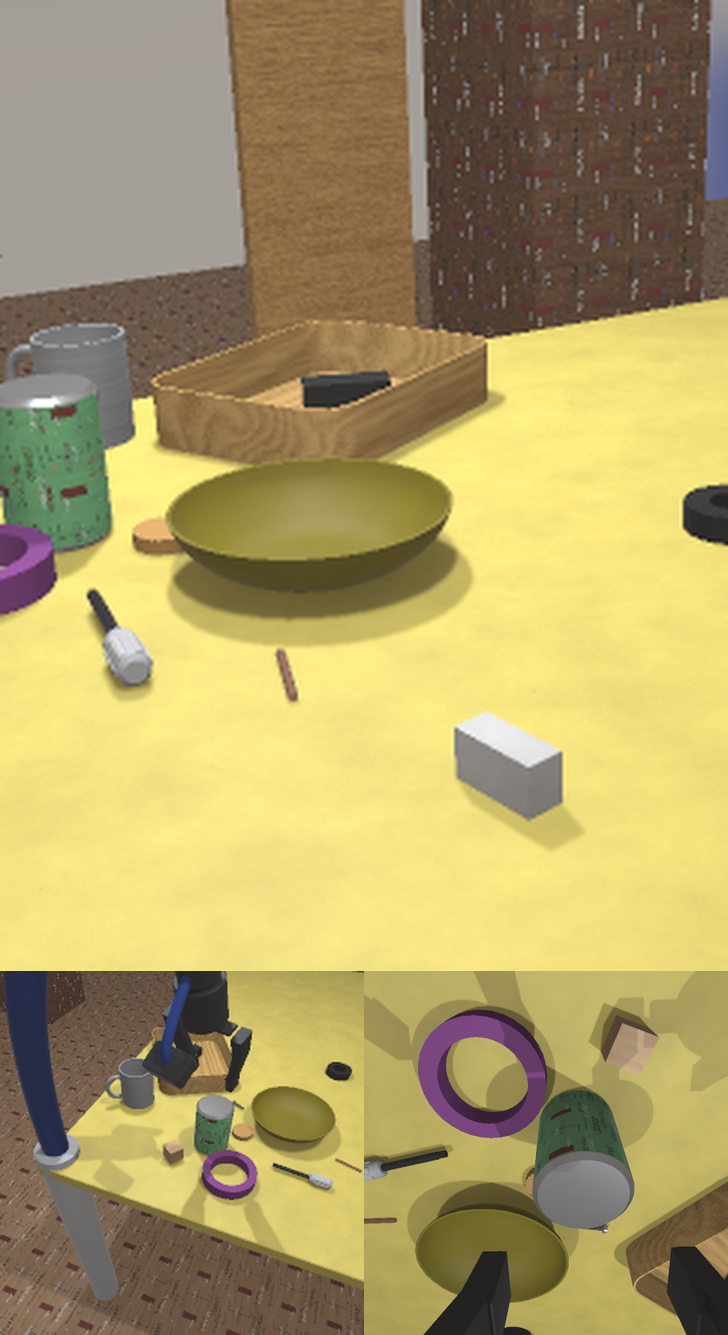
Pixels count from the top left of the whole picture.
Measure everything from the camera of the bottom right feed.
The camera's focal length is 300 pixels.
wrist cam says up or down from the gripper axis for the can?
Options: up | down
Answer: up
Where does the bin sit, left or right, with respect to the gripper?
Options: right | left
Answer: right
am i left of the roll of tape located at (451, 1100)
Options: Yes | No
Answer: No
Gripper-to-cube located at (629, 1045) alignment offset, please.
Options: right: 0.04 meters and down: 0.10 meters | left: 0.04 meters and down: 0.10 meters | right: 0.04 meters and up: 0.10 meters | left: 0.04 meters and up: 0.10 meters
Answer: right: 0.04 meters and up: 0.10 meters
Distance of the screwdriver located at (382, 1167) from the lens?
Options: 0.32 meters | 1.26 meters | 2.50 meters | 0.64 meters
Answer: 0.32 meters
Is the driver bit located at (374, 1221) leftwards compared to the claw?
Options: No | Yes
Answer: Yes
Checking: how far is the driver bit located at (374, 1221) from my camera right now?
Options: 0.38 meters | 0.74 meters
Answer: 0.38 meters
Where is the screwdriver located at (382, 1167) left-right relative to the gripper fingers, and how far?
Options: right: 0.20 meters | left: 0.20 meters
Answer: left: 0.20 meters
